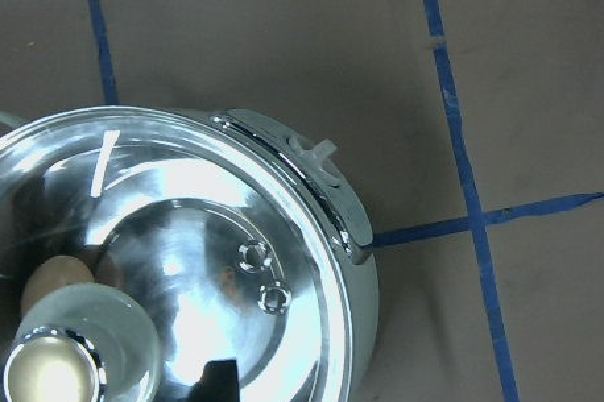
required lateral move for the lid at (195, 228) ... left
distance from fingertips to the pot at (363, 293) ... 17.8 cm
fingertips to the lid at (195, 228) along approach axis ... 23.7 cm
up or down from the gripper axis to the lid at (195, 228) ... down
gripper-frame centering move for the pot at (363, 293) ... 1.9 cm left / 4.1 cm down
